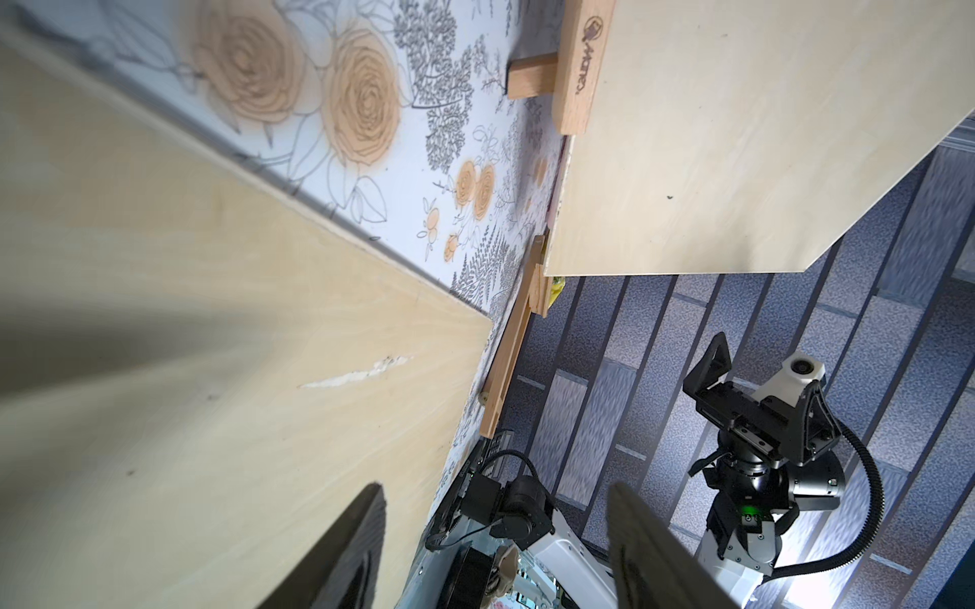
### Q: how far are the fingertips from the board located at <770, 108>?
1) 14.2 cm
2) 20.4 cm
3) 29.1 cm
3

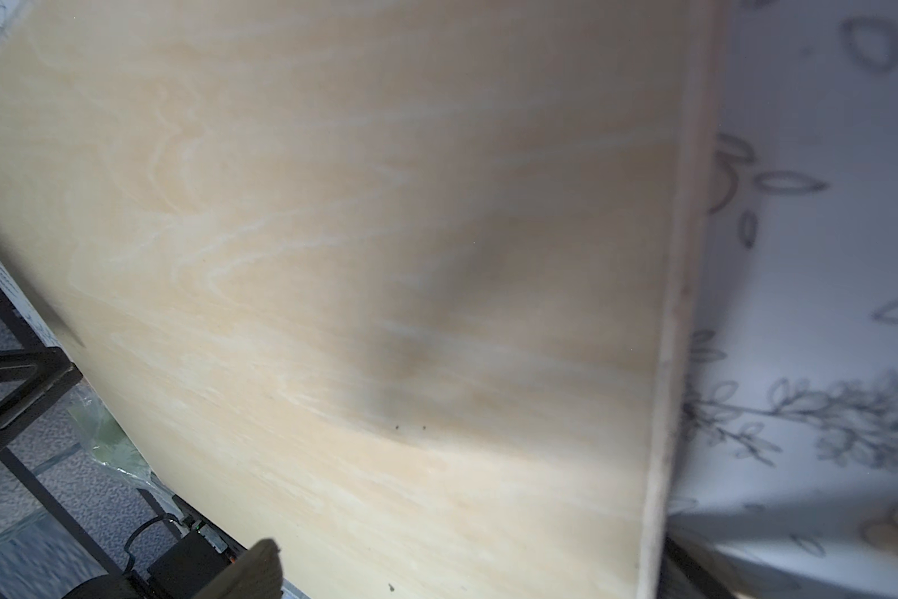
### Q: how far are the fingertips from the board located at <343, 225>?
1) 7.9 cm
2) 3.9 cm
1

